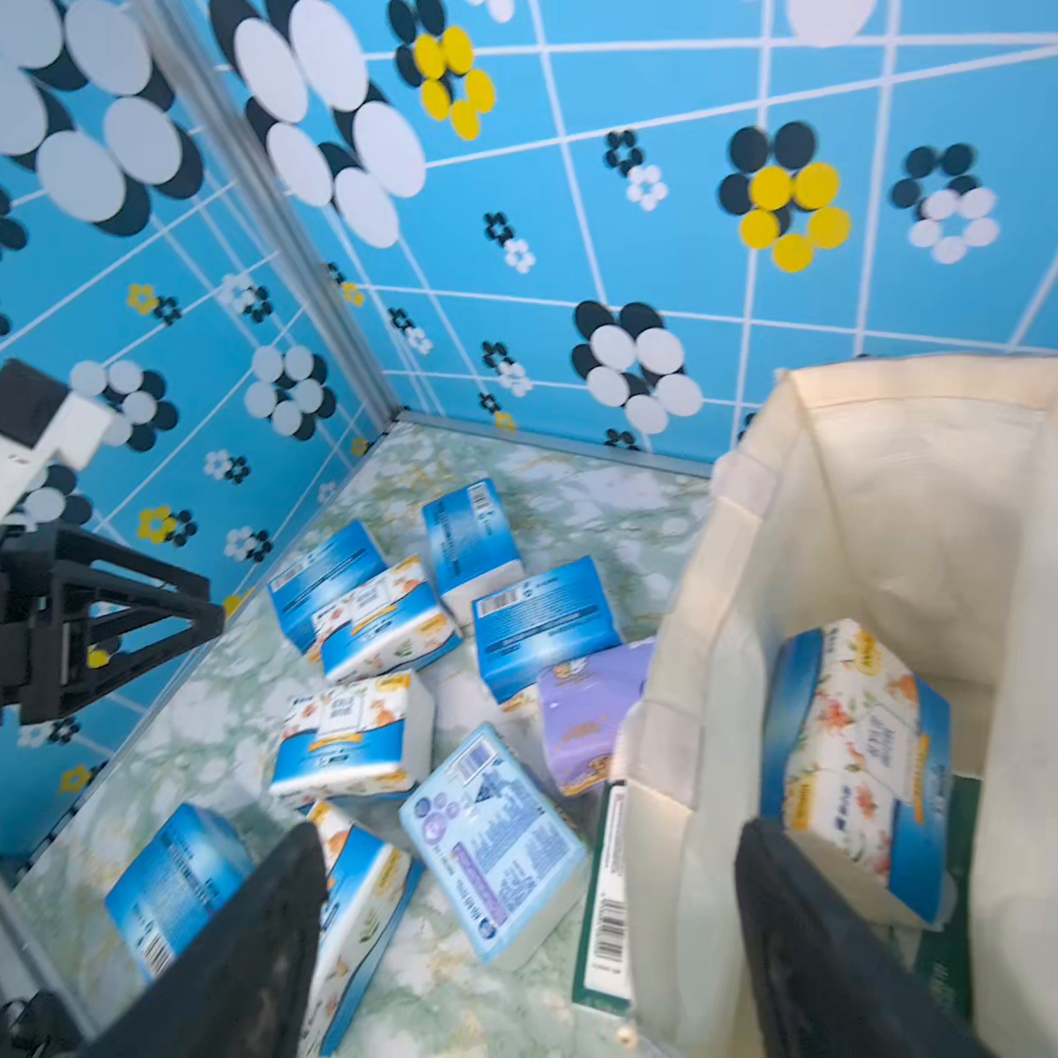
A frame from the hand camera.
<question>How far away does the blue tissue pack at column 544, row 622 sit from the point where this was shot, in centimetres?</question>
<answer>55.5 centimetres, roughly.</answer>
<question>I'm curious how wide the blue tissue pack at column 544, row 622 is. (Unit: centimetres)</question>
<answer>Around 8.7 centimetres across.</answer>
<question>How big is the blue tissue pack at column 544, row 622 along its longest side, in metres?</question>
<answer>Around 0.129 metres, longest side.</answer>
